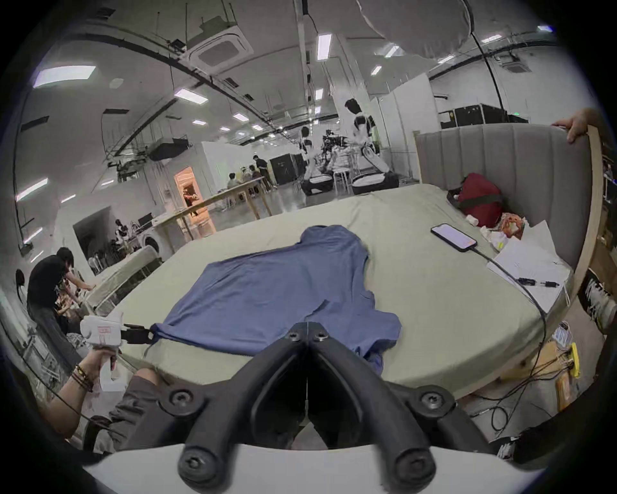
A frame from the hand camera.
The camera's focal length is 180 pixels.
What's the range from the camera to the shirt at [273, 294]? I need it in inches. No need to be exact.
18
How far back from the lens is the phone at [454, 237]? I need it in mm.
436
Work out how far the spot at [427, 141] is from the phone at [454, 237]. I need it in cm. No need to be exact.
75
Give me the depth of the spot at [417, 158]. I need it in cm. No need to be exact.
102
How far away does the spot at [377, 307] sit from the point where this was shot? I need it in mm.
341
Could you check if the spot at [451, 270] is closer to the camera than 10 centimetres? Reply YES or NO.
NO
